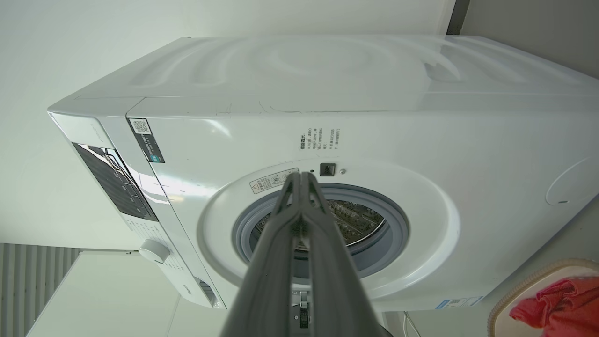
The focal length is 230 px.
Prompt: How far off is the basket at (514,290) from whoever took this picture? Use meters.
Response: Around 0.381 m.

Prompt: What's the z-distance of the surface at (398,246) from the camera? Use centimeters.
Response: Somewhere near 45.6 cm.

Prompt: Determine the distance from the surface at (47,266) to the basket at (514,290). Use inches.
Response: Just about 83.1 in.

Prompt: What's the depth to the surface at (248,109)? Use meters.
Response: Roughly 0.267 m.

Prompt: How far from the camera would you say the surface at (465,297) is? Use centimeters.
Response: The camera is 58.6 cm from the surface at (465,297).

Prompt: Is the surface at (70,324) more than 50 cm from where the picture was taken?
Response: Yep

